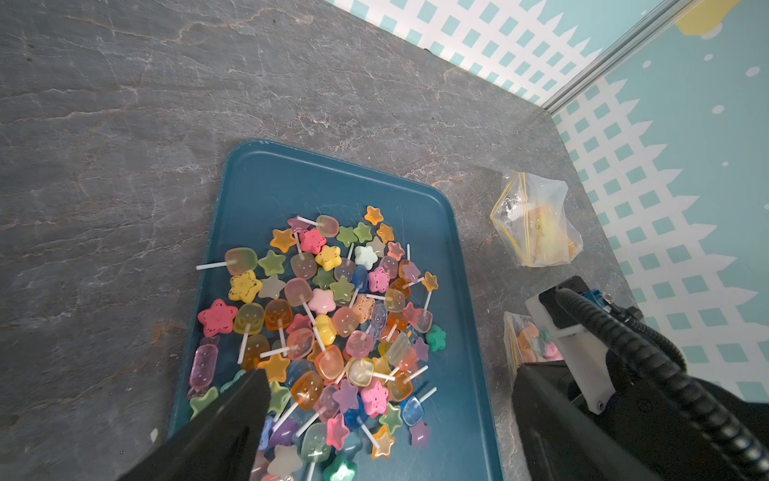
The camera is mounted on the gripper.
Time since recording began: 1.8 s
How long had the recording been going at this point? 1.8 seconds
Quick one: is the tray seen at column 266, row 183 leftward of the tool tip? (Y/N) Y
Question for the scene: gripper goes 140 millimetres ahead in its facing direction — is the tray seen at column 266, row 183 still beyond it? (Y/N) Y
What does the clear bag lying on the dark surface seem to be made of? It seems to be made of thin, see-through plastic.
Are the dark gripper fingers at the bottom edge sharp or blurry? They look blurry.
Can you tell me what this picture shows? A robot gripper is held over a blue tray full of colorful little star, flower and lollipop shapes, with clear plastic bags on the dark surface beside it.
